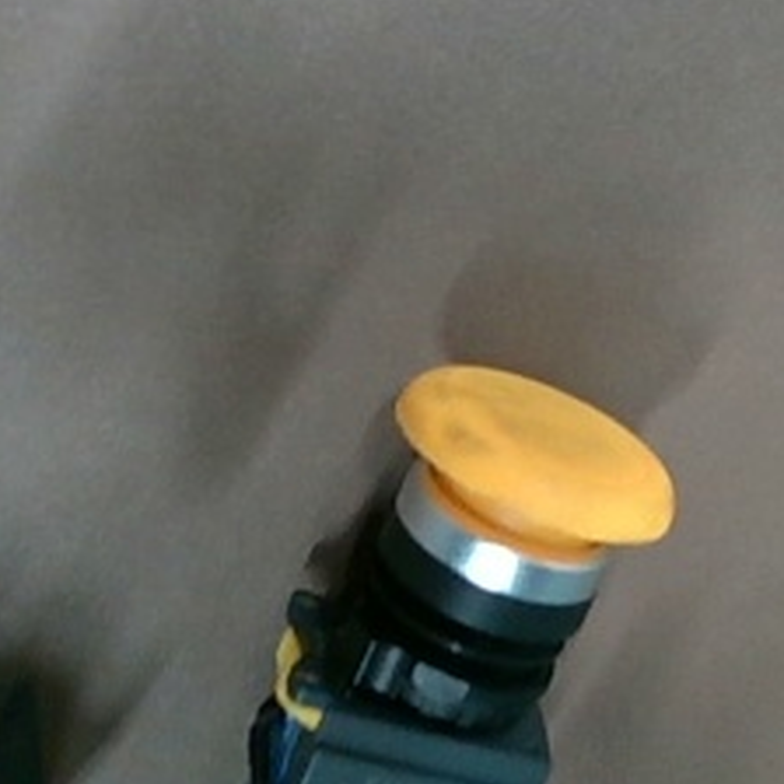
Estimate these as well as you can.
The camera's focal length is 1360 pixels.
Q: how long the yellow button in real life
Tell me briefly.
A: Measured along its longest side, the yellow button is about 3.7 cm.
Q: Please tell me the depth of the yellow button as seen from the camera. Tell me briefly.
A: In this image, the depth of the yellow button is roughly 16.9 cm.
